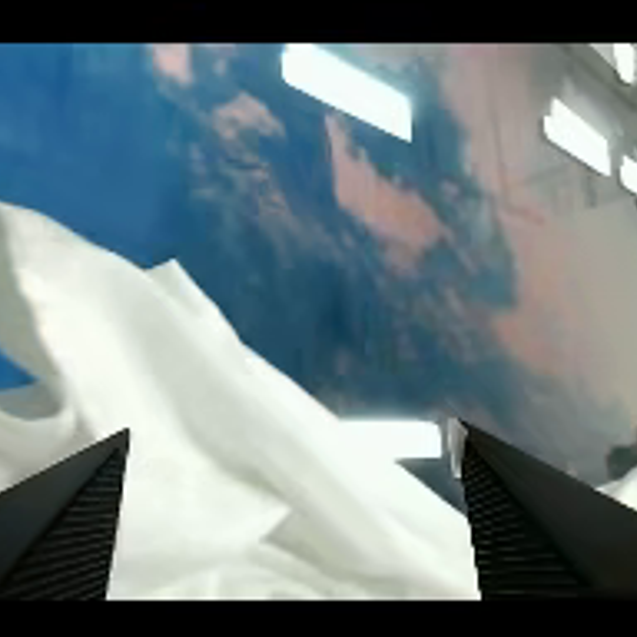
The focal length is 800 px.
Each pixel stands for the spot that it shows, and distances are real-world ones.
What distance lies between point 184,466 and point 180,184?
0.138m

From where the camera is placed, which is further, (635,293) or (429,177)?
(635,293)

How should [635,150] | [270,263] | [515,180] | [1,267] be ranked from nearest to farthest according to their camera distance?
[1,267]
[270,263]
[515,180]
[635,150]

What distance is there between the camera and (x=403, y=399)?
1.614 feet

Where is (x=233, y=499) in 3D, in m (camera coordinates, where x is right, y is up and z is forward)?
(-0.039, -0.083, 0.363)

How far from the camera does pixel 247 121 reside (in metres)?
0.439

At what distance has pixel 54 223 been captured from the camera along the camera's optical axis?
1.071 feet

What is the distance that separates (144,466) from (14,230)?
0.109 metres

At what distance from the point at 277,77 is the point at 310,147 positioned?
0.044 meters

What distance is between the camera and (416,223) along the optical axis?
1.805 ft

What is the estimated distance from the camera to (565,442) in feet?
2.160

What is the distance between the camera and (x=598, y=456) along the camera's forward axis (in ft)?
2.304

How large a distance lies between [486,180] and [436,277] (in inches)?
5.22

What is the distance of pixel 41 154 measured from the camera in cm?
33.1

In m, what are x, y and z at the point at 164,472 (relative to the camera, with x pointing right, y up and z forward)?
(-0.066, -0.066, 0.338)

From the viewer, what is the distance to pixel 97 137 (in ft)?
1.169

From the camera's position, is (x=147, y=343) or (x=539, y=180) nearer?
(x=147, y=343)

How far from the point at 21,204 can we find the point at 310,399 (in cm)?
17.8

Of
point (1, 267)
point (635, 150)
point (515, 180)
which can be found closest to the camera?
point (1, 267)

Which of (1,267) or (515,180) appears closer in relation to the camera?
(1,267)

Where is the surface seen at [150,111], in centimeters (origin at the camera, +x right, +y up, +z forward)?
(-8.1, 10.1, 38.6)

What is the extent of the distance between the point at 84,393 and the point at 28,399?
0.073 ft

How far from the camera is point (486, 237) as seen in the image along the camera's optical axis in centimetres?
62.4
